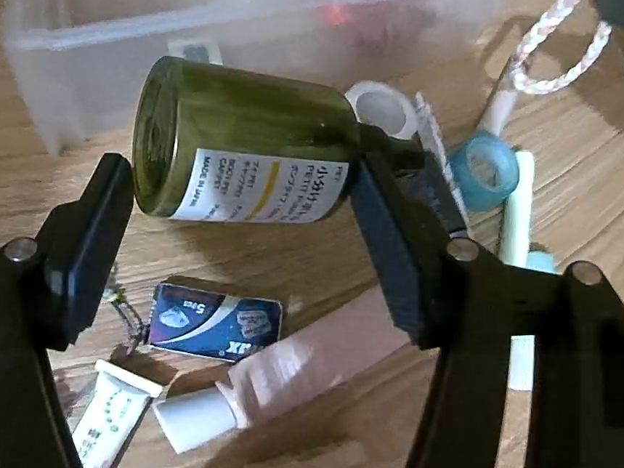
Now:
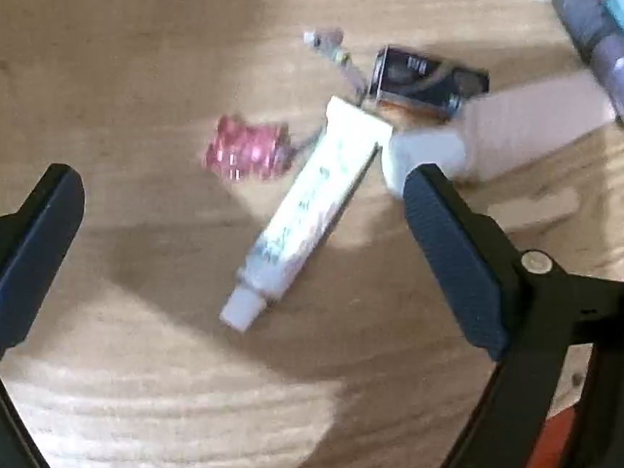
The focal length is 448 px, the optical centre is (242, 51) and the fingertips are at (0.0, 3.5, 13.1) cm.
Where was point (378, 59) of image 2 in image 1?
[154, 296]
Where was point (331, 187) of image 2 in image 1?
[102, 446]
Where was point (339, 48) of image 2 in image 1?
[111, 287]
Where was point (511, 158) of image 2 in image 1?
[292, 401]
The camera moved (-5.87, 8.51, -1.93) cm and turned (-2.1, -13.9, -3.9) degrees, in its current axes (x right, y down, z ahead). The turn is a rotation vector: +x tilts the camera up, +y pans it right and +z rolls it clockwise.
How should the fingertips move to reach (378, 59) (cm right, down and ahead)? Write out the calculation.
Match in image 1: (154, 296)
Lens distortion: too large to triangulate
Depth by eye ~ 18.1 cm
Right of the camera ~ 5.7 cm
Down from the camera ~ 0.3 cm
From the fingertips = (right, down, depth) - fingertips = (5.7, 0.3, 18.1) - (0.0, 3.5, 13.1) = (5.7, -3.2, 5.0) cm
Between the fingers? no
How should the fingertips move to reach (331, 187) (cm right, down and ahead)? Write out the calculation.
Match in image 1: (102, 446)
Lens distortion: too large to triangulate
Depth by eye ~ 13.7 cm
Right of the camera ~ 2.9 cm
Down from the camera ~ 4.4 cm
From the fingertips = (right, down, depth) - fingertips = (2.9, 4.4, 13.7) - (0.0, 3.5, 13.1) = (2.9, 0.9, 0.6) cm
Between the fingers? maybe
